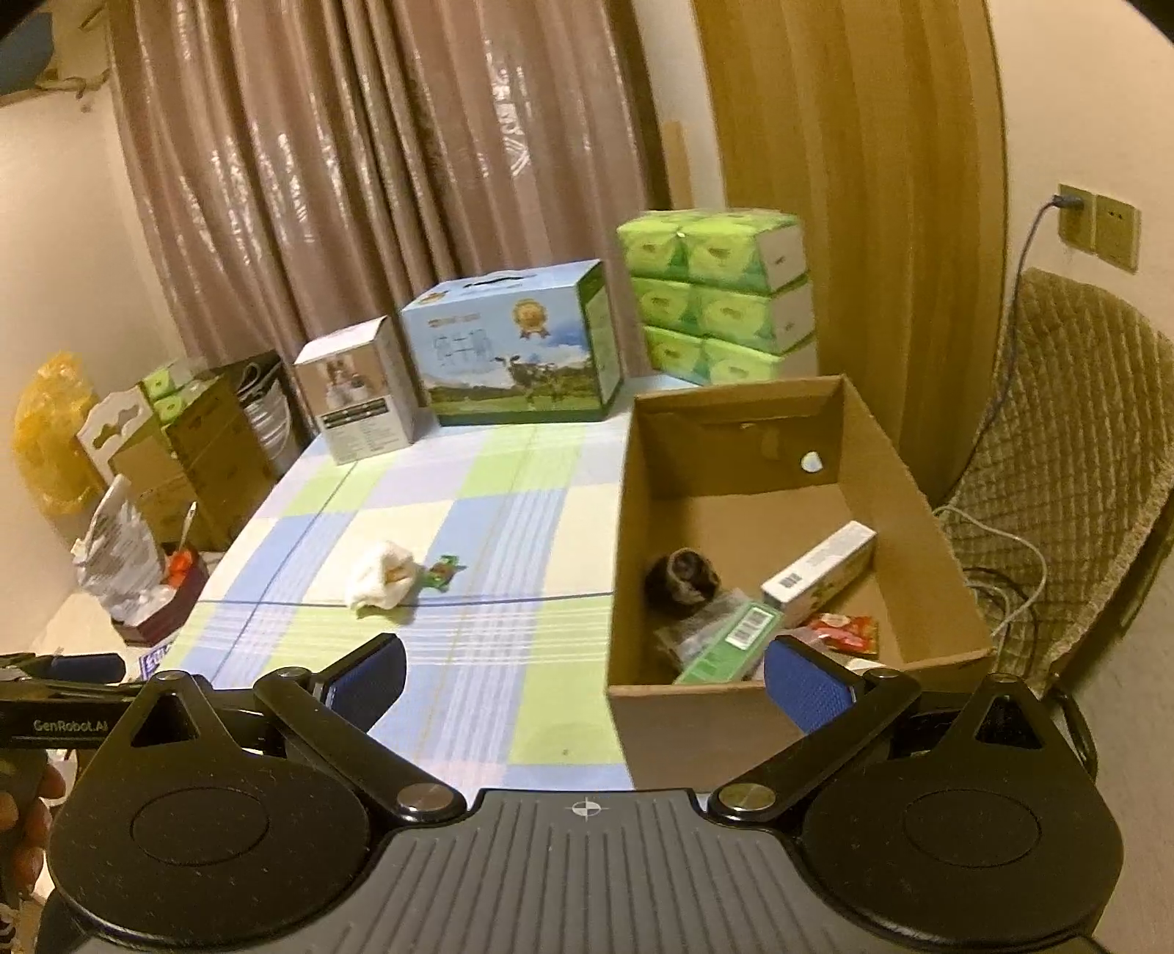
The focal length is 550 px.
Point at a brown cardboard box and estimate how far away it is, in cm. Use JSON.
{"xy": [715, 478], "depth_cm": 57.4}
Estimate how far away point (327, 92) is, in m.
1.178
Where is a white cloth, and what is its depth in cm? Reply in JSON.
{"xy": [381, 581], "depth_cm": 51.6}
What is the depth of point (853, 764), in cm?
6.4
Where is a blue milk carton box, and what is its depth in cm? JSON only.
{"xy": [503, 346], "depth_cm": 73.7}
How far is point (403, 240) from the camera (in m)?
1.450
